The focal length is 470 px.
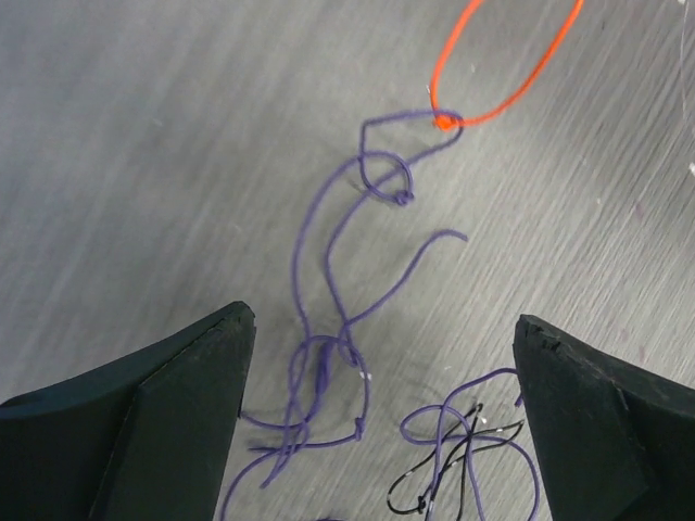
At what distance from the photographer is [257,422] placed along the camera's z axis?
0.676ft

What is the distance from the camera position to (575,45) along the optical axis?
0.198m

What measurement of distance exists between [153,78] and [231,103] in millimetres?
29

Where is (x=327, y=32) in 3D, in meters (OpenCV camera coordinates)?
(-0.008, -0.091, 0.188)

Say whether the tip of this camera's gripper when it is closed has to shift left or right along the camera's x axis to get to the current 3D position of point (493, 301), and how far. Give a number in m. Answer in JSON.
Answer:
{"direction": "right", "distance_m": 0.056}

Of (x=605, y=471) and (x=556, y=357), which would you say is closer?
(x=605, y=471)

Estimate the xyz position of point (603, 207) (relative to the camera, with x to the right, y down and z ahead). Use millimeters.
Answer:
(120, -25, 209)

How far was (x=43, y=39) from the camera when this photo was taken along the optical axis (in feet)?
0.589

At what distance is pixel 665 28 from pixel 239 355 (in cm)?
23.0

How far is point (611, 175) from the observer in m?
0.207

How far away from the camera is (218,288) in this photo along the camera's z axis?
7.77 inches

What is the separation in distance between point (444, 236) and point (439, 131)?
4.5 cm

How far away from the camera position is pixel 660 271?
21.7cm

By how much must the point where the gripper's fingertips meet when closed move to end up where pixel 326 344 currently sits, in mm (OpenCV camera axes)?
(-20, 18, 56)

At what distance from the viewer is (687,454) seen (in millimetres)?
57

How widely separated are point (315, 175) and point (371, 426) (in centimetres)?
11.4

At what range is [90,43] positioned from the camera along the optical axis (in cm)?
18.1

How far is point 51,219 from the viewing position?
0.617 feet

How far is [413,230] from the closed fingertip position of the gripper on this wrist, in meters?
0.064

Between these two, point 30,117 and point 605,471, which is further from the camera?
point 30,117

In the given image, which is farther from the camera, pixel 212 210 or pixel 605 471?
pixel 212 210

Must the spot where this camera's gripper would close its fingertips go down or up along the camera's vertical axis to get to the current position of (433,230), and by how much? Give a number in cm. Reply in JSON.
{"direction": "up", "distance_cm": 3.2}

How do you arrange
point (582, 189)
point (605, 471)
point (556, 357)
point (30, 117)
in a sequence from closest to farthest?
point (605, 471) → point (556, 357) → point (30, 117) → point (582, 189)

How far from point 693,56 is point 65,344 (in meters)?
0.302

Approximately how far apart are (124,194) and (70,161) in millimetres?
22

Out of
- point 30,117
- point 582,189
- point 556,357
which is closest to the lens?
point 556,357

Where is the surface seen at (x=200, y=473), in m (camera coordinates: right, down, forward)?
(-0.033, 0.049, 0.110)
